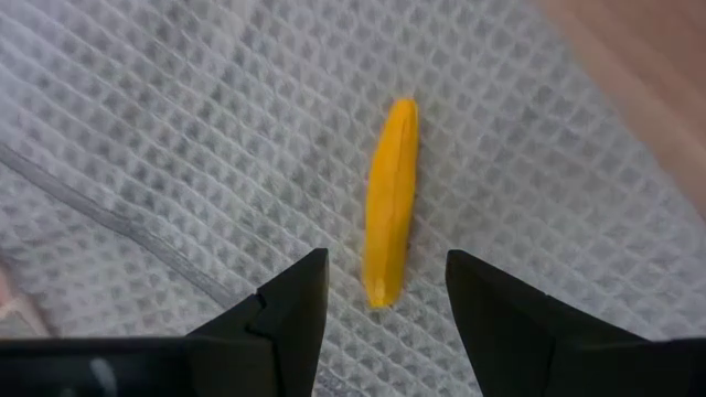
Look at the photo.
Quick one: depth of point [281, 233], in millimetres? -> approximately 124 mm
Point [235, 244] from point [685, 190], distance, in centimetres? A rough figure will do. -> approximately 16 cm
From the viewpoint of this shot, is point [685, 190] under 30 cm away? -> yes
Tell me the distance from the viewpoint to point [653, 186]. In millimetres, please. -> approximately 114 mm
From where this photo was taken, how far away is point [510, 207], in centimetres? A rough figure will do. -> approximately 12 cm
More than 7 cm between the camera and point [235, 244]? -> yes
